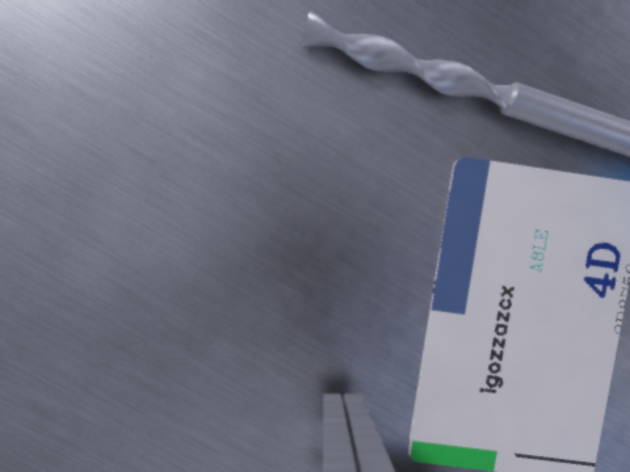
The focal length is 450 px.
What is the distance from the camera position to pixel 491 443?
0.128 m

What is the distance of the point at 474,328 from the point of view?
126 mm

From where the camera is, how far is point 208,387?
0.125 meters

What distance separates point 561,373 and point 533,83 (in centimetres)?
8.1

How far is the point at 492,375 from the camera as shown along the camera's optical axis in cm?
12.7

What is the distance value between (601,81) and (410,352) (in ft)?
0.297

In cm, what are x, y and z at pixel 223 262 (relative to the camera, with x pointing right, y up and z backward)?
(-2.5, -0.7, -12.3)

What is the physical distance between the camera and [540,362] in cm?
12.7

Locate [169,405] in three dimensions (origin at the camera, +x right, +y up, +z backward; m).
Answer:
(-0.040, -0.047, -0.125)

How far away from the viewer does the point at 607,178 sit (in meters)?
0.125

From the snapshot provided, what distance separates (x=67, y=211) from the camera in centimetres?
12.0

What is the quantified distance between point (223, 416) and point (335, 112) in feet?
0.292

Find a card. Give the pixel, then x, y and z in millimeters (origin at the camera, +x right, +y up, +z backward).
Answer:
(524, 317), at (58, -23, -126)

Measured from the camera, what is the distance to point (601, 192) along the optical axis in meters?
0.125
